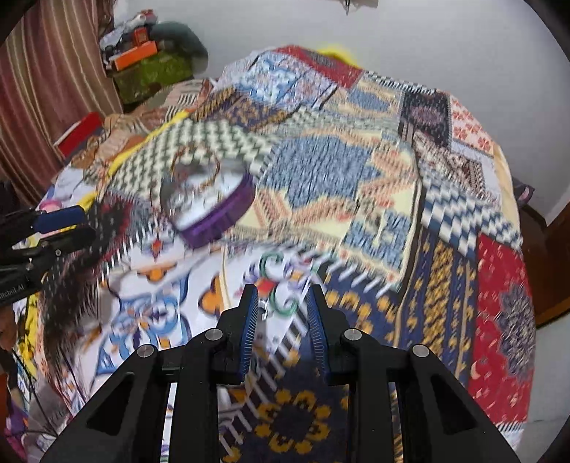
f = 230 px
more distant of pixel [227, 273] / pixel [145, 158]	Pixel [145, 158]
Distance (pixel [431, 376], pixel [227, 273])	5.4 in
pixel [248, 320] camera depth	3.5 in
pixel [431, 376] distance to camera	2.0 in
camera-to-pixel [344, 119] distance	15.4 in
